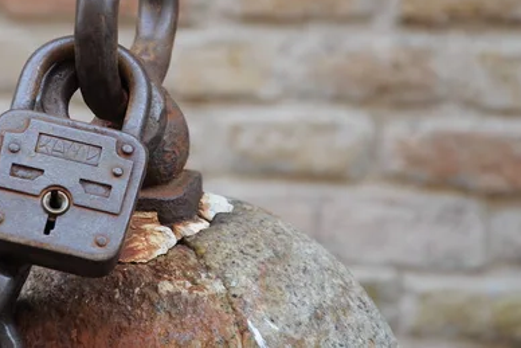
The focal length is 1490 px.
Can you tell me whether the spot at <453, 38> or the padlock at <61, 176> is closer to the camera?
The padlock at <61, 176>.
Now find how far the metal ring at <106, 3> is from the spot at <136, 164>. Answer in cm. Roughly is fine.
8 cm.
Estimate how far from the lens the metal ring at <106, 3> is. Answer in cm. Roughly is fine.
69 cm.
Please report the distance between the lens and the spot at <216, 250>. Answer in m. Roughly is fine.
0.77 m.
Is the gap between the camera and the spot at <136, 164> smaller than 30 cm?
No.
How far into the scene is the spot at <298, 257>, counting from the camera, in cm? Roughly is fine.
80 cm.
